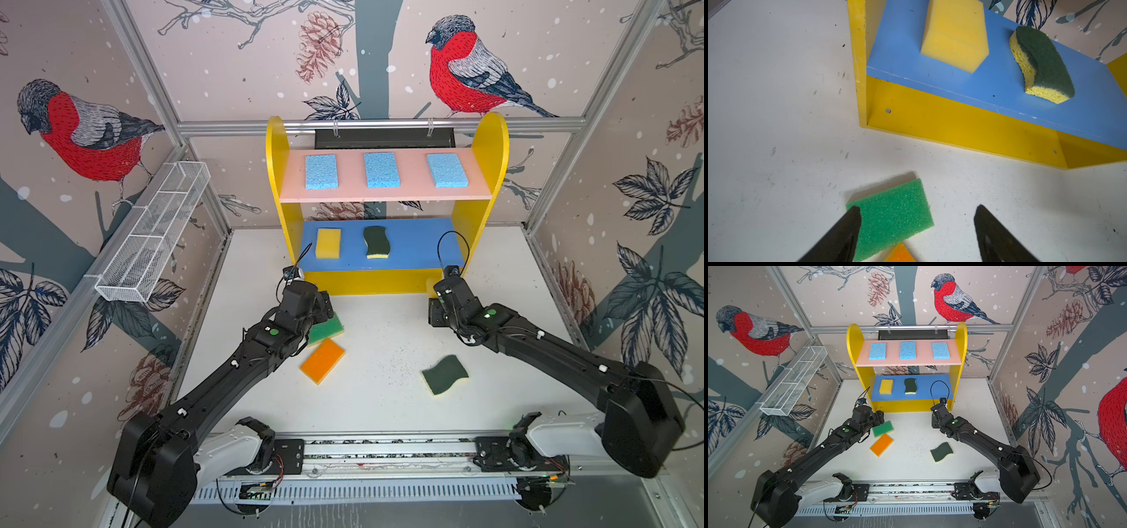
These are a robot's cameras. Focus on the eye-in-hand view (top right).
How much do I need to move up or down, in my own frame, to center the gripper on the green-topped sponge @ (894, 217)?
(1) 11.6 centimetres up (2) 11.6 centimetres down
(2) 11.6 centimetres down
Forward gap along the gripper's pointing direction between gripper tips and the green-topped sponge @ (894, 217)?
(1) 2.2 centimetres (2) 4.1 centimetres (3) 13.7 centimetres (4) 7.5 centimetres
(4) 7.5 centimetres
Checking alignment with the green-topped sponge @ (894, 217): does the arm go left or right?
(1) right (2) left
(2) left
